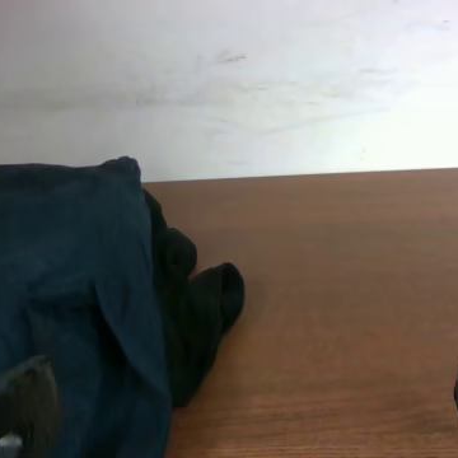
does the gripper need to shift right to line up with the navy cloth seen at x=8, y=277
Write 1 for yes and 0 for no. 0
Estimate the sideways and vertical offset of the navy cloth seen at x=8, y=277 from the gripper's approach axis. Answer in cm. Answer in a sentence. Move the gripper 18.8 centimeters left and 9.5 centimeters down.
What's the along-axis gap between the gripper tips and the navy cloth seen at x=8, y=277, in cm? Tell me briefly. Looks like 18.8 centimeters.
